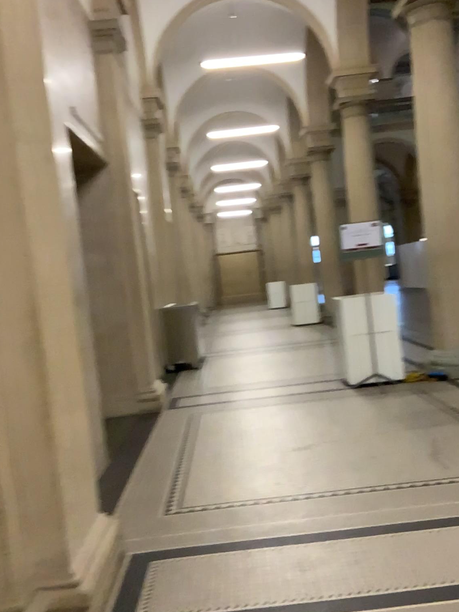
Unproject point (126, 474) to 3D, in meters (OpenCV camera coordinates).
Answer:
(-0.75, 1.23, 4.77)

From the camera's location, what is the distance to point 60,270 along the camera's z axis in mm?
2976

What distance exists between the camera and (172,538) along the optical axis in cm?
351

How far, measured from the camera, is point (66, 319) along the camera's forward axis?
3.06 metres

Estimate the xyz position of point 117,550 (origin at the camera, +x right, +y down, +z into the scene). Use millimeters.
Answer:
(-592, 1294, 3446)

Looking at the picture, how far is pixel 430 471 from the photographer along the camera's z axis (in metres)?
4.11

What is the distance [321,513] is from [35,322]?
6.42ft

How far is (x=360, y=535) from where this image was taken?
329cm

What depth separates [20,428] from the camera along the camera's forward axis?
2644mm

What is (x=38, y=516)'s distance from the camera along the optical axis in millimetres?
2712

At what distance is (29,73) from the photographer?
115 inches

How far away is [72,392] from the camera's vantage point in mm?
3049

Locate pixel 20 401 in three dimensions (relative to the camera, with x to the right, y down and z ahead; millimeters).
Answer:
(-846, 387, 2644)
